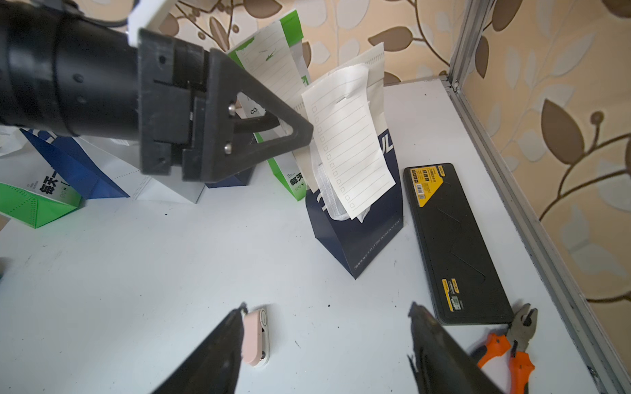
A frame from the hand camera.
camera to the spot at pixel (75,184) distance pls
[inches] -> That's 21.0 inches.
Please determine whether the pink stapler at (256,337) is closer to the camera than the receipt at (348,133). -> No
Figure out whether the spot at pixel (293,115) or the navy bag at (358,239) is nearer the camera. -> It looks like the spot at pixel (293,115) is nearer.
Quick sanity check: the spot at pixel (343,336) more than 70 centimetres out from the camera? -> No
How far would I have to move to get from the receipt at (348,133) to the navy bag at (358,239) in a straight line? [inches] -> About 5.6 inches apart.
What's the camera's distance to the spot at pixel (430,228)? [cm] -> Approximately 36.0 centimetres.
